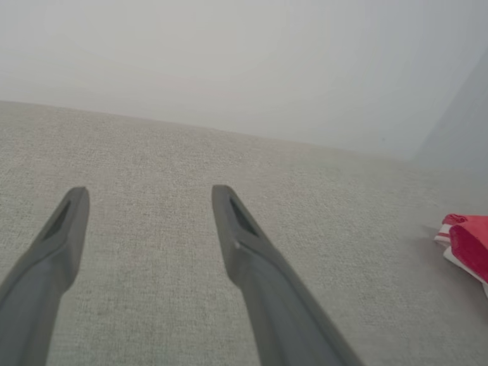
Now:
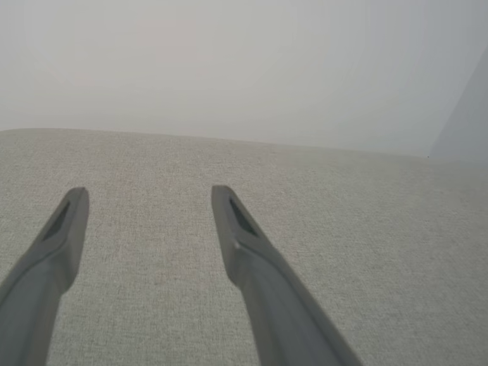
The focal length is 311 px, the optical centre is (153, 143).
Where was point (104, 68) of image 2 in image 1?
[74, 36]
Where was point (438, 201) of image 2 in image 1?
[433, 215]
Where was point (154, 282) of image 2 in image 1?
[99, 311]
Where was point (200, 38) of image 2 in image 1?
[185, 11]
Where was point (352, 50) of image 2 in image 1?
[347, 40]
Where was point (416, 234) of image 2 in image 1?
[412, 256]
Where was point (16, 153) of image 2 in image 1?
out of view
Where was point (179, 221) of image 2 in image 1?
[140, 229]
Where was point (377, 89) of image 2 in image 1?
[368, 85]
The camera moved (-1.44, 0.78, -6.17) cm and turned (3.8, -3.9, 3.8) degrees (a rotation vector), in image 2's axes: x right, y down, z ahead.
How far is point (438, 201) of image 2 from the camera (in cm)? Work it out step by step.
Same point in image 1: (433, 215)
Lens distortion: too large to triangulate
Depth by eye ≈ 35.2 cm
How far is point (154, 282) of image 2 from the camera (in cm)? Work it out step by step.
Same point in image 1: (99, 311)
Lens distortion: small
Without the rotation = (99, 311) rotated by (-3.8, 3.9, -3.8) degrees = (131, 340)
Disparity in y = 340 - 282 = 58 px
Pixels from centre = 340 - 143 = 197 px
Depth = (focal length · move down - pixels from centre · move ahead) / disparity = (311 · 0.78 - 197 · (-6.17)) / 58 = (242.58 - (-1215.49)) / 58 = 1458.07 / 58 = 25.1 cm
